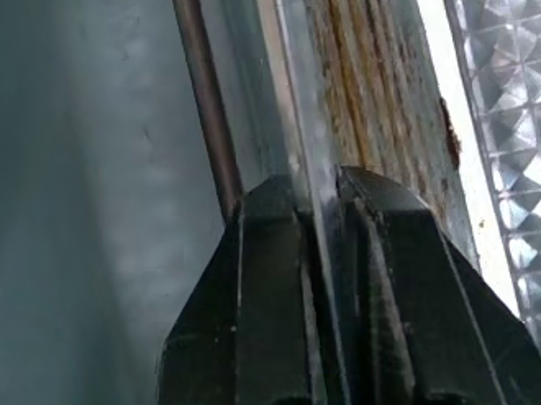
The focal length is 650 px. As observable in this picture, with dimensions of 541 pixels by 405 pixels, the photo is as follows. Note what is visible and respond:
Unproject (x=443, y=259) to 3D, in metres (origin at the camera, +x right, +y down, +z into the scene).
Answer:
(0.018, 0.006, 0.070)

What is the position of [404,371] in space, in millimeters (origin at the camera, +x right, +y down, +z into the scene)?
(13, 16, 63)

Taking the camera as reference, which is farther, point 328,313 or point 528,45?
point 528,45

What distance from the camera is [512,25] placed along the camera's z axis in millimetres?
252

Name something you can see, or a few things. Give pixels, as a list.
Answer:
- tray (353,41)

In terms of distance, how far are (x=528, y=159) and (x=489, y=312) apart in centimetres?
21.0

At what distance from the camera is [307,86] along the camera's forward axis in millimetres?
83

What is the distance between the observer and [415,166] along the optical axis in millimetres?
184

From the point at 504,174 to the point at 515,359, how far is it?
214 mm

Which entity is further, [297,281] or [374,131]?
[374,131]

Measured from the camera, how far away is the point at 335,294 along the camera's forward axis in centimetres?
7.9

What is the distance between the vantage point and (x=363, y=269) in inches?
2.95

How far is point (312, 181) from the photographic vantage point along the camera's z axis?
0.260 ft

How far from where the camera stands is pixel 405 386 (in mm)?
63

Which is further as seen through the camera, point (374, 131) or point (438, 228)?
point (374, 131)

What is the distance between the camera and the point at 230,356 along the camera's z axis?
63mm
